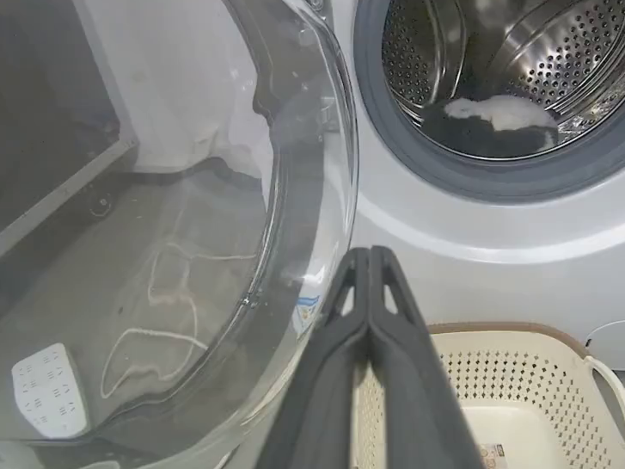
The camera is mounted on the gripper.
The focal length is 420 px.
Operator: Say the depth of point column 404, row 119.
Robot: 472 millimetres, roughly.
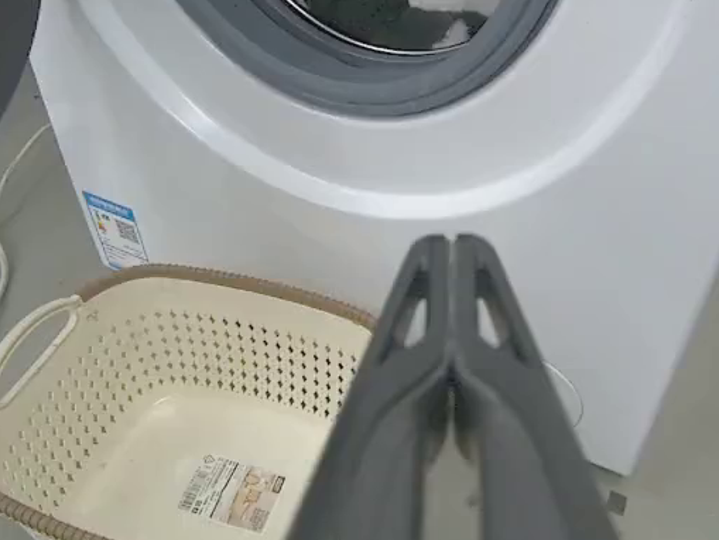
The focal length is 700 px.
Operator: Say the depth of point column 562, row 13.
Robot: 391 millimetres, roughly.
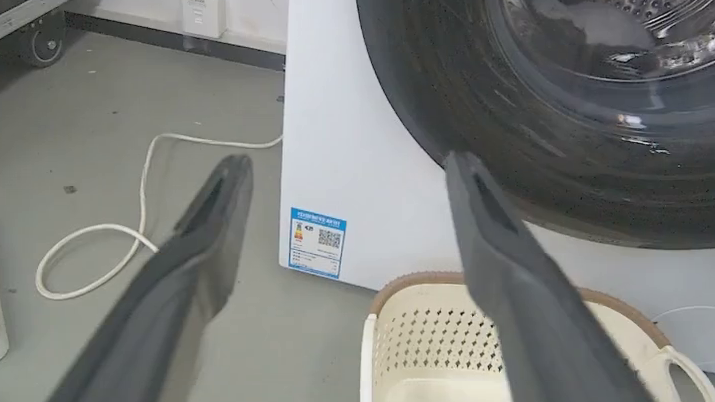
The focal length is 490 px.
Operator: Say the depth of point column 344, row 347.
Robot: 621 millimetres, roughly.
